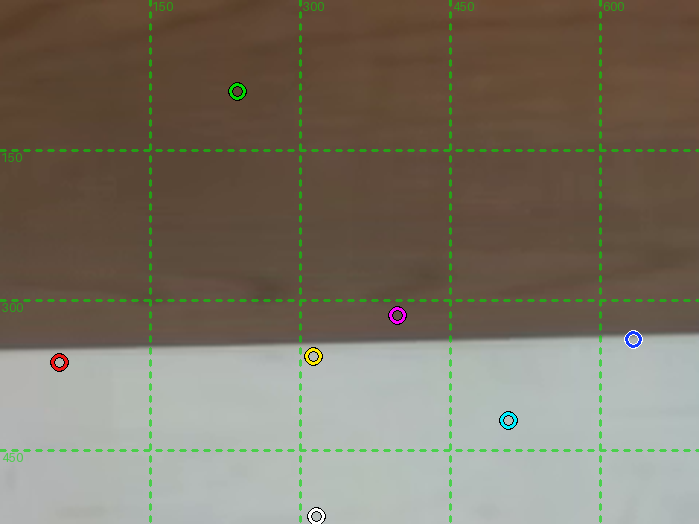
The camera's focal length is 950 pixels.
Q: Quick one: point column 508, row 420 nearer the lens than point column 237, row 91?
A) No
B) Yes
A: A) No
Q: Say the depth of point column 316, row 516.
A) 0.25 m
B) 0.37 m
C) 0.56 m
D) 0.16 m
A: C) 0.56 m
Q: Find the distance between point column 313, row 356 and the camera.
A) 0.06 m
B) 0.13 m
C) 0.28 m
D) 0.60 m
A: D) 0.60 m
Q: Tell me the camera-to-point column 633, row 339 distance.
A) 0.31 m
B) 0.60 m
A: B) 0.60 m
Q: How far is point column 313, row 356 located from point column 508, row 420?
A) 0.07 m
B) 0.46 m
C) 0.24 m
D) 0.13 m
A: D) 0.13 m
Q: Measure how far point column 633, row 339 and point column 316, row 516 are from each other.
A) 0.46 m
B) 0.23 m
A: B) 0.23 m
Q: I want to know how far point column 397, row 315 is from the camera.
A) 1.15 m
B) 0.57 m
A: B) 0.57 m
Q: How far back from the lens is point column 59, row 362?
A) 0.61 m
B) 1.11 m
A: A) 0.61 m
